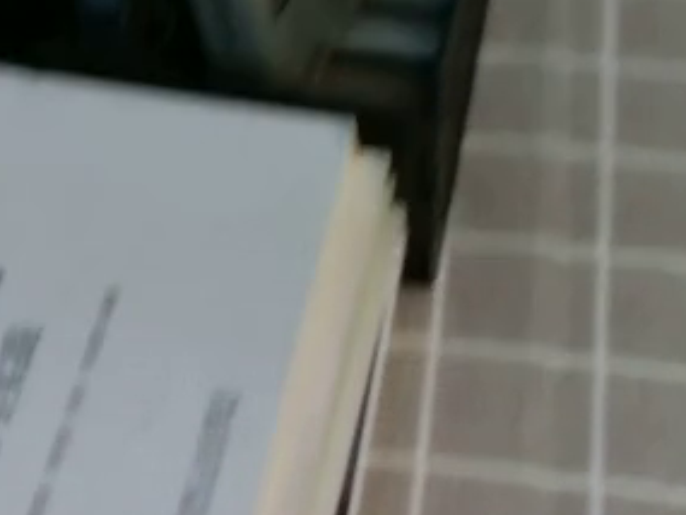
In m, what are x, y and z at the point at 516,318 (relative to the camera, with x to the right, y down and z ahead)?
(0.051, 0.018, 0.432)

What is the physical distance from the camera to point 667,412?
1.361ft

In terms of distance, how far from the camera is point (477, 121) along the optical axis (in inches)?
18.66

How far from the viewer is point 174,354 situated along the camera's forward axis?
319mm

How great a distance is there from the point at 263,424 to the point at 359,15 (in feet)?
0.74

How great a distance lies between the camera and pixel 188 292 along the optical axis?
1.087 ft

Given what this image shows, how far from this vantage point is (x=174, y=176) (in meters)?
0.35

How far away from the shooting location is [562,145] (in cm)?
46.8

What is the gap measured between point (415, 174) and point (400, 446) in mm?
80

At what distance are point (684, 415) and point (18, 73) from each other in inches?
8.10

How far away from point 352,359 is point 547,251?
4.11 inches

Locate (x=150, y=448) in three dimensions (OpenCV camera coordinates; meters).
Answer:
(-0.040, 0.040, 0.306)

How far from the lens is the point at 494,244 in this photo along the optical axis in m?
0.45

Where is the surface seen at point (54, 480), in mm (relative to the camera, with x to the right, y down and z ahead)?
(-60, 46, 304)

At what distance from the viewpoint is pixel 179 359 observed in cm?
31.8

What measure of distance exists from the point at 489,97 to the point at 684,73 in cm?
6.6

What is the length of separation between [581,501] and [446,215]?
0.10 m

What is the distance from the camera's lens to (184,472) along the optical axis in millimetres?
303

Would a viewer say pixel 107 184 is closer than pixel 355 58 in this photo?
Yes

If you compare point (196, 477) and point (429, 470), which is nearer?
point (196, 477)
